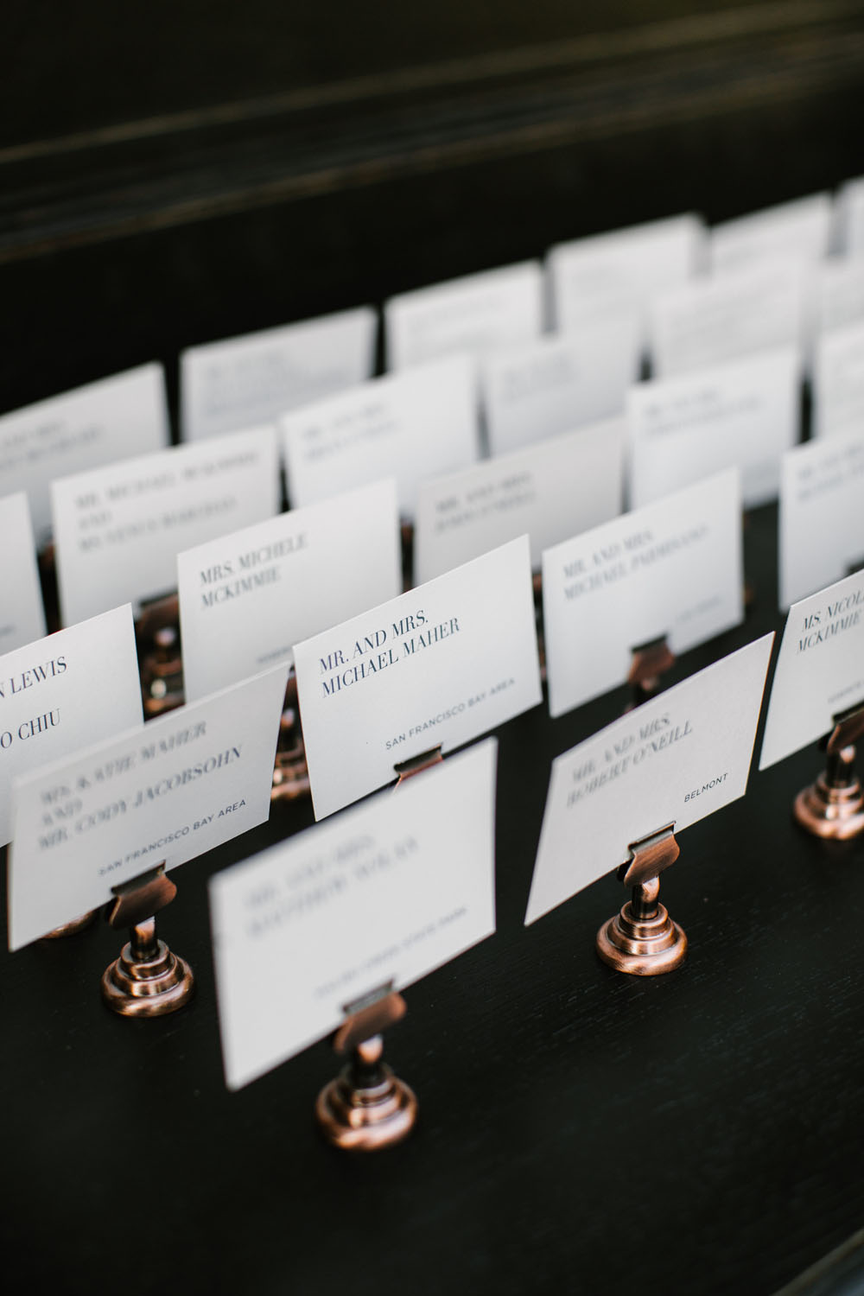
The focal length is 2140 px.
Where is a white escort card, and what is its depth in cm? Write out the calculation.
Pixel: (352, 910)
Endpoints: (220, 1024), (492, 790)
Size in pixels = √((492 − 220)² + (1024 − 790)²) = 359 px
Physical size ≈ 8.4 cm
Distance = focal length × physical size ÷ size in pixels = 2140 × 8.4 ÷ 359 = 50.1 cm
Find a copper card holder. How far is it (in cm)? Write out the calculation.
Pixel: (367, 1080)
Endpoints: (362, 1151), (373, 990)
Size in pixels = √((373 − 362)² + (1151 − 990)²) = 161 px
Physical size ≈ 4.1 cm
Distance = focal length × physical size ÷ size in pixels = 2140 × 4.1 ÷ 161 = 54.5 cm
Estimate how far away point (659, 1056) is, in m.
0.564
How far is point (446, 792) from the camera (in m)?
0.508
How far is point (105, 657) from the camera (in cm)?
57.3
